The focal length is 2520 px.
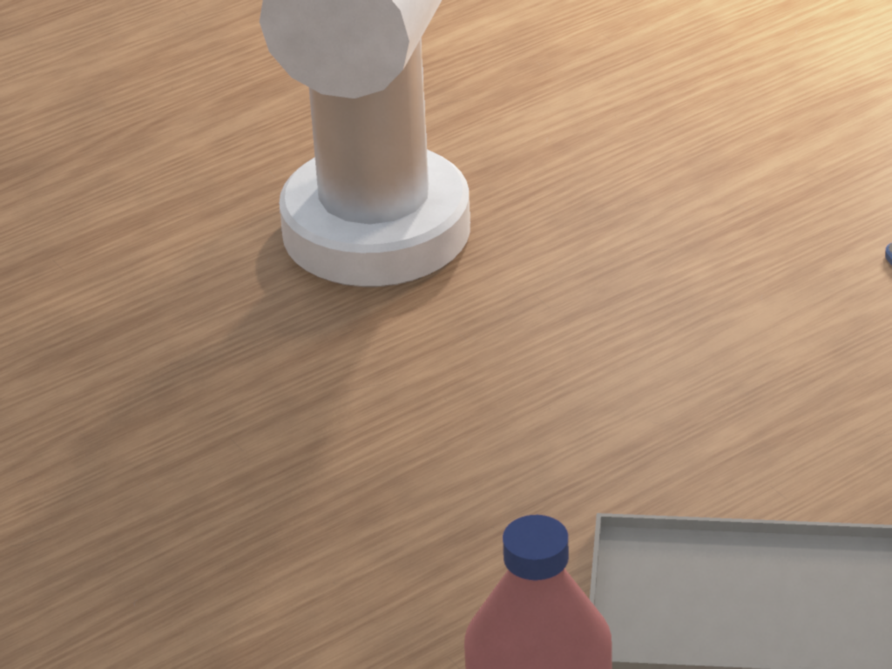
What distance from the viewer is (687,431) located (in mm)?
1535

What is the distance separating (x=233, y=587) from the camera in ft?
4.735

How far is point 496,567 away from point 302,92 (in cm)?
52.8

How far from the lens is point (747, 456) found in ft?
4.972

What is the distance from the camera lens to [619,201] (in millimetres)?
1728

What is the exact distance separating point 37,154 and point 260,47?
204mm

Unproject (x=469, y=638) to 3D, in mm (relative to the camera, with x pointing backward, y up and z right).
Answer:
(-1181, -143, 11)

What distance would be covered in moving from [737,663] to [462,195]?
0.435m

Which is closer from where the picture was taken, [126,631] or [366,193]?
[126,631]

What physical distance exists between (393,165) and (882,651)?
46.9cm

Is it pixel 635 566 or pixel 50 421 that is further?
pixel 50 421

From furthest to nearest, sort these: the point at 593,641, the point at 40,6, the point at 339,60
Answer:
the point at 40,6
the point at 339,60
the point at 593,641

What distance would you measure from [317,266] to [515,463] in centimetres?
22.8

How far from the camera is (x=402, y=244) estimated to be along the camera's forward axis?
5.390 feet

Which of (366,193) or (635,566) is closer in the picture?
(635,566)

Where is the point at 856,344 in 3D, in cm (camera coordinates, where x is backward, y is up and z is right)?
(-159.5, -0.6, 26.0)

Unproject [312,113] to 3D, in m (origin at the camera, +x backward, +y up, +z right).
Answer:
(-1.638, 0.144, -0.087)

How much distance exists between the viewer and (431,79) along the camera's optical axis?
1859 mm

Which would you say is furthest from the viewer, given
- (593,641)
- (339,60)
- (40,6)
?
(40,6)

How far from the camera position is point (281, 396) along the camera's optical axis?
5.173 ft

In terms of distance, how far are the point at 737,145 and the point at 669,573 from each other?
17.44 inches

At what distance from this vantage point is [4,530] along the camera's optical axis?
1.489 m

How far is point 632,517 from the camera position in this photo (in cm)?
146.1
